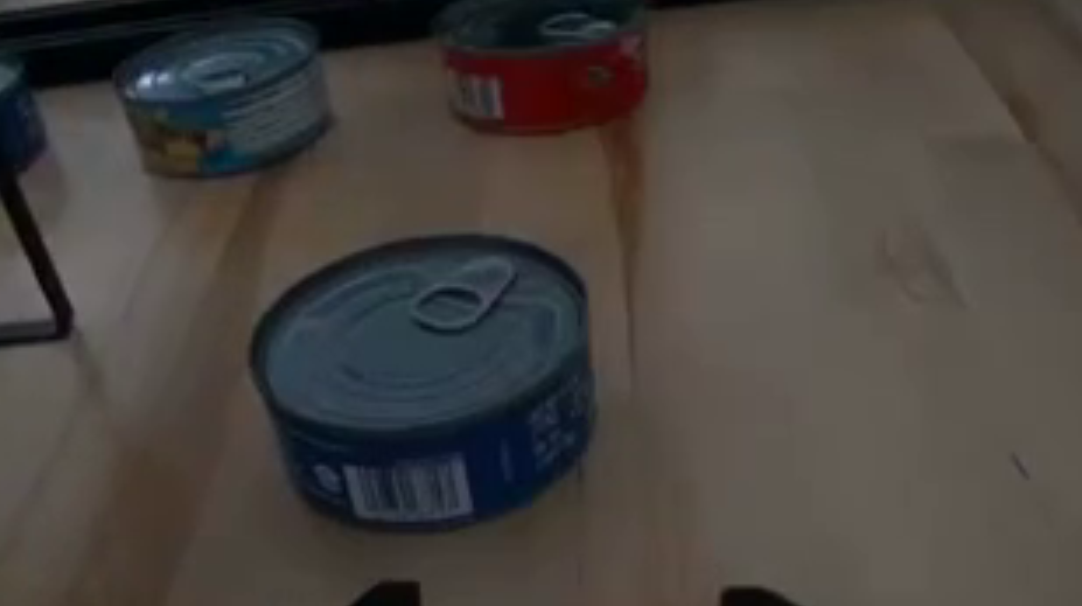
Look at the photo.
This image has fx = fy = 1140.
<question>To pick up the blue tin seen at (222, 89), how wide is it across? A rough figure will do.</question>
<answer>8 cm</answer>
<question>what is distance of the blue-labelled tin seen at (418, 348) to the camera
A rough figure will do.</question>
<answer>27 cm</answer>
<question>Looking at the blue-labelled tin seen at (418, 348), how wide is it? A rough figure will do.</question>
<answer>7 cm</answer>
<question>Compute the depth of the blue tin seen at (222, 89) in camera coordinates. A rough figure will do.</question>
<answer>43 cm</answer>
